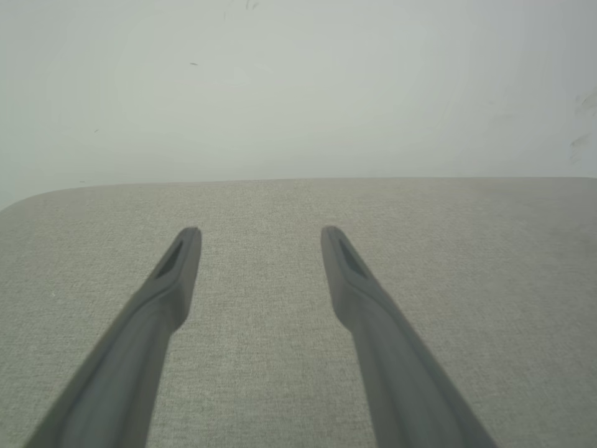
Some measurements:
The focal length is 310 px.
Nearer to camera: the spot at <424, 66>, or the spot at <265, 310>?
=> spot at <265, 310>
Nearer to camera: the spot at <273, 270>, or the spot at <436, 53>?
=> spot at <273, 270>
Nearer to camera: the spot at <211, 17>, or the spot at <173, 282>?
=> spot at <173, 282>
Straight-line distance, the spot at <265, 310> to the spot at <273, 270> (m)? Number only.
=> 0.047
camera to the spot at <217, 88> distance pls
Give it in m. Number only.
=> 0.562
